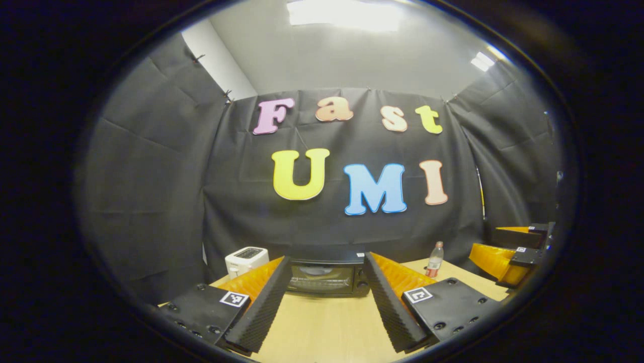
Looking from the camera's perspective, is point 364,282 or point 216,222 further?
point 216,222

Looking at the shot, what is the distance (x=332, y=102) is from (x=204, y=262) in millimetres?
1564

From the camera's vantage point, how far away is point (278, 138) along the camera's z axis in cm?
99.7

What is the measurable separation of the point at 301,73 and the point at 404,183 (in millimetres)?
2390

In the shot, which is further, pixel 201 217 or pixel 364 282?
pixel 201 217

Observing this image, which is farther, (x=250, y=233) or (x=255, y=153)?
(x=255, y=153)

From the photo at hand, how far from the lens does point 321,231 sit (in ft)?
2.790

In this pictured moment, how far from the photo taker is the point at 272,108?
1068mm

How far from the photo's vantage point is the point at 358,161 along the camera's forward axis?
0.933 m

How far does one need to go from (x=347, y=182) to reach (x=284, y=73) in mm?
2349

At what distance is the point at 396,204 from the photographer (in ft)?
2.803

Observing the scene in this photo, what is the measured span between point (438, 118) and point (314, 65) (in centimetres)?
195.6

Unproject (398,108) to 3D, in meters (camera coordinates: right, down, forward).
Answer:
(0.600, -0.680, 1.019)

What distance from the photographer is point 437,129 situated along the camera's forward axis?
94.7 cm

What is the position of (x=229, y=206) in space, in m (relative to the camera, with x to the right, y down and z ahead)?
(-0.585, 0.157, 0.891)

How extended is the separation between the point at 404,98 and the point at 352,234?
127.9 cm

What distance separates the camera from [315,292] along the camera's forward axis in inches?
20.15

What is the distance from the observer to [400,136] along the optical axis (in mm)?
958

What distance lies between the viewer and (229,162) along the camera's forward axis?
3.149 ft

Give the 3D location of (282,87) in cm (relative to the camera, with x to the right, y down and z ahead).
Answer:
(-68.7, -190.3, 225.3)

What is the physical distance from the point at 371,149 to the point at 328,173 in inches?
12.65
